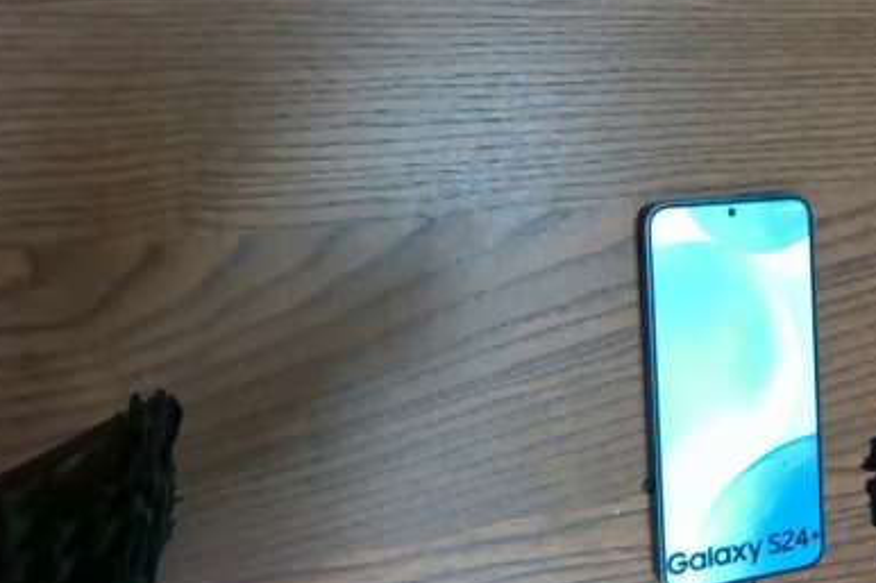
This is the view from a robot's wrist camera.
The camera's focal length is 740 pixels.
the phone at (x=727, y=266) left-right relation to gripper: right
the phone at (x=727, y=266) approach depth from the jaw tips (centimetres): 18
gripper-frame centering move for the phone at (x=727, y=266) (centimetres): right: 8 / down: 9
